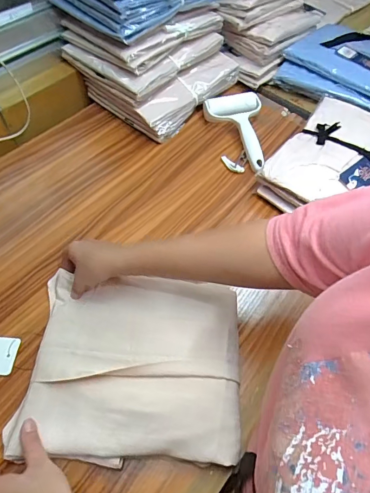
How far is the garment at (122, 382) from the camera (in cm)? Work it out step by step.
Edge pixels: (2, 431), (240, 431)
Real size ≈ 29.5 cm
Size in pixels = 240 - 2 = 238 px
Focal length ≈ 360 px
Distance = focal length * real size / size in pixels = 360 * 29.5 / 238 = 44.6 cm
